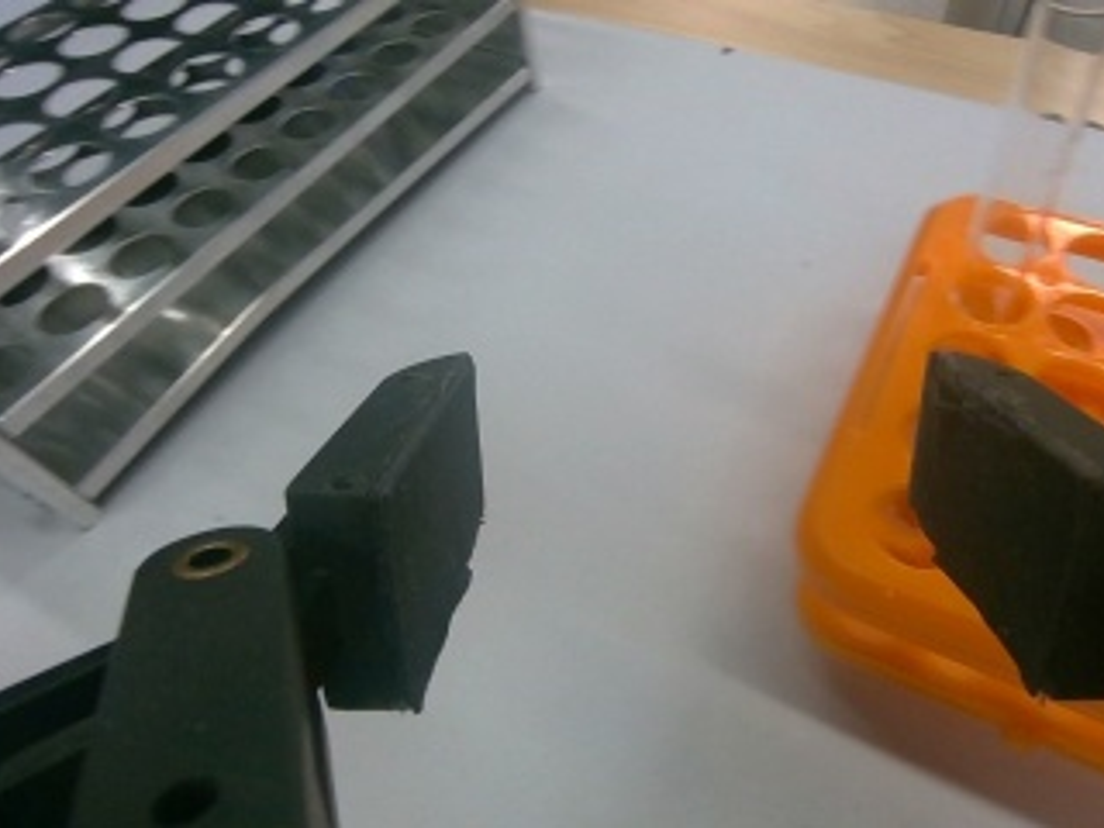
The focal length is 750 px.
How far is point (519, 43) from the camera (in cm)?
31.2
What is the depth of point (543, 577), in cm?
19.4
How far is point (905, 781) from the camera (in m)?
0.162
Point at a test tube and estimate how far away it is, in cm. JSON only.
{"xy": [1057, 81], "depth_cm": 13.6}
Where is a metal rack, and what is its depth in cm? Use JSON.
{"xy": [150, 177], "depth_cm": 19.1}
